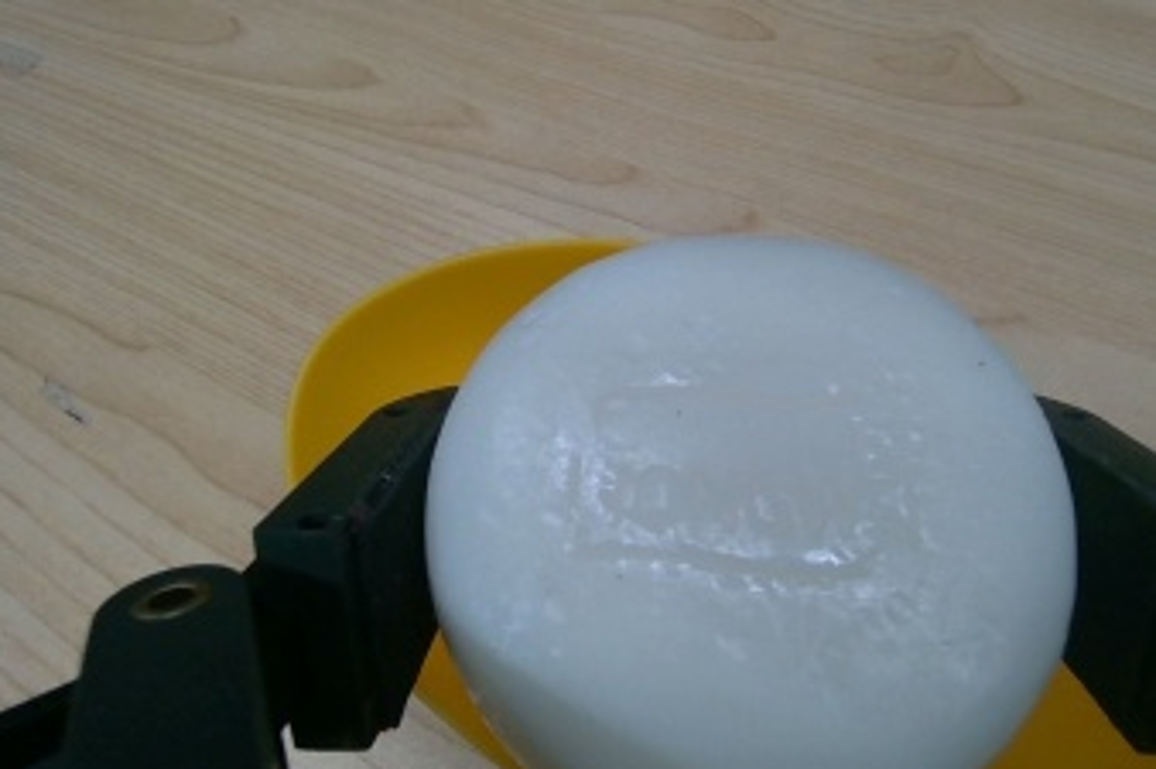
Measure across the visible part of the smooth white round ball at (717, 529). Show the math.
Real span ≈ 6.4 cm
Edges: (429, 529), (1072, 529)
Apparent span = 1072 - 429 = 643 px
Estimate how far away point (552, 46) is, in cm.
20.8
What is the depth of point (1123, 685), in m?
0.073
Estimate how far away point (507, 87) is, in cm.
20.4
